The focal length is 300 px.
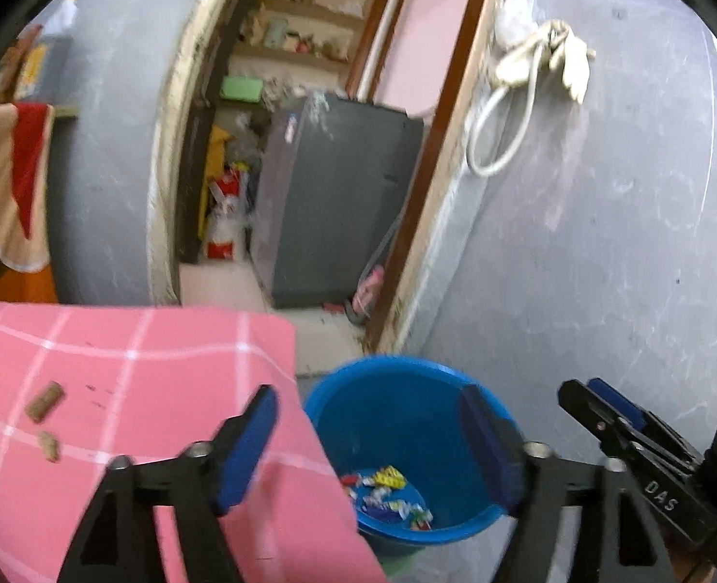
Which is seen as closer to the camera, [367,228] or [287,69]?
[367,228]

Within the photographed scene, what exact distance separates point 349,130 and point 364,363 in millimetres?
854

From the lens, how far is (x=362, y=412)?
42.4 cm

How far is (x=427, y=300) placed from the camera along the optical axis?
936 mm

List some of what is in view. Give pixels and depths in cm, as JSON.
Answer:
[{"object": "blue bucket", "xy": [403, 412], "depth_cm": 43.6}, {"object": "pink checked cloth", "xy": [136, 372], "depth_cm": 18.2}]

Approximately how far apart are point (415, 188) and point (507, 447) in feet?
2.883

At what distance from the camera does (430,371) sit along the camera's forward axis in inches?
15.98

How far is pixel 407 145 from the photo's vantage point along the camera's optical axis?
1.056 meters

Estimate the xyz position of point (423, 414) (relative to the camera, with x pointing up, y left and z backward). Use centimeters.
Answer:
(-19.0, -10.2, -42.7)

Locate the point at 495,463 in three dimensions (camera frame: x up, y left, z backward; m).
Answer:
(-0.047, -0.039, -0.066)

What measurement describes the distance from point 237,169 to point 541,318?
1.481m

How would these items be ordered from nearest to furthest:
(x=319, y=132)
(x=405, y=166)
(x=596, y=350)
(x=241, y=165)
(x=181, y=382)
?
(x=181, y=382), (x=596, y=350), (x=319, y=132), (x=405, y=166), (x=241, y=165)

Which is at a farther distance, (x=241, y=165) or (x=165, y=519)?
(x=241, y=165)

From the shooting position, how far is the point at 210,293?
118.1 cm

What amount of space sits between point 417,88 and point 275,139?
0.684 meters

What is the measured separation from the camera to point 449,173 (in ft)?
2.450

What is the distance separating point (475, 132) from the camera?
565 millimetres

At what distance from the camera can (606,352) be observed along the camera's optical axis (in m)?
0.454
